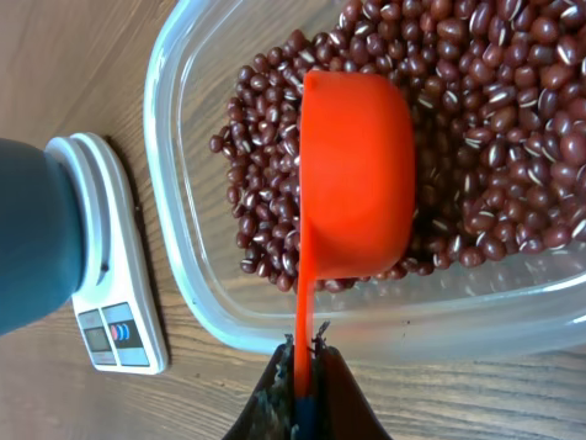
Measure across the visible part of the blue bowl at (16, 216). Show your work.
Actual span ≈ 14.1 cm
Edge pixels: (6, 139), (29, 322)
Apparent span = √((29 − 6)² + (322 − 139)²) = 184 px
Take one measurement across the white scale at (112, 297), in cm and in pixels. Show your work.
Actual span ≈ 21.3 cm
Edge pixels: (76, 134), (129, 372)
Apparent span = √((129 − 76)² + (372 − 134)²) = 244 px
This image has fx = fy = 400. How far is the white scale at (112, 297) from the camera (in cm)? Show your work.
Depth = focal length × actual span ÷ apparent span = 400 × 21.3 ÷ 244 = 34.9 cm
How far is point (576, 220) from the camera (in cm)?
9.9
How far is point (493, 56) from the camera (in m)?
0.108
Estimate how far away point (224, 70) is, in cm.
24.0
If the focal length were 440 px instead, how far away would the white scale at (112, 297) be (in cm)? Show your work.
Depth = focal length × actual span ÷ apparent span = 440 × 21.3 ÷ 244 = 38.4 cm
